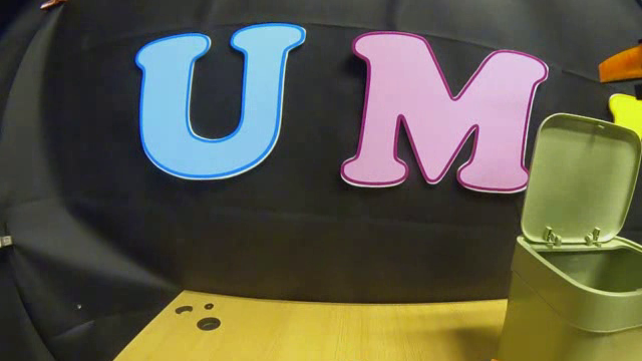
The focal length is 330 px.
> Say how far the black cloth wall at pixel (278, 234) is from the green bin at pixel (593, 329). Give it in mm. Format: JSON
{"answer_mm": 521}
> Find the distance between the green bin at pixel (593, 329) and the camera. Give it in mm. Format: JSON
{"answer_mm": 174}
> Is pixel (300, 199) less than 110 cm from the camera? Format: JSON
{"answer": true}
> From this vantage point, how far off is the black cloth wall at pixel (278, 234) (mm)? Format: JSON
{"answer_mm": 592}
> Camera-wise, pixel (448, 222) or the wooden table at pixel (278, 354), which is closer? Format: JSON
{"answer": "wooden table at pixel (278, 354)"}
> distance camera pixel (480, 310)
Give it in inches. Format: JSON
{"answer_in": 22.5}
